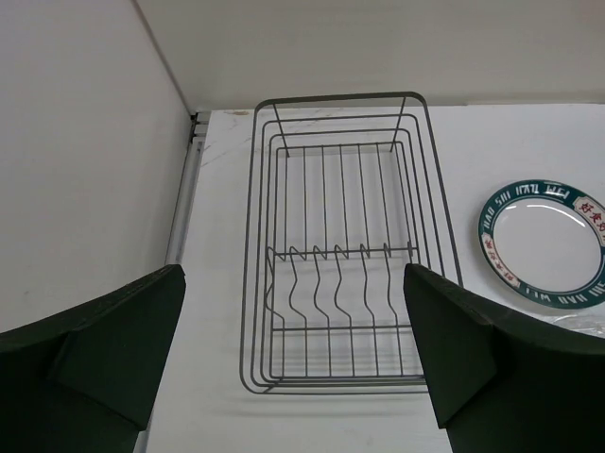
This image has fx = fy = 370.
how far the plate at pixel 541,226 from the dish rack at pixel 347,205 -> 29.1cm
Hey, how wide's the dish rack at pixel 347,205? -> 31.2cm
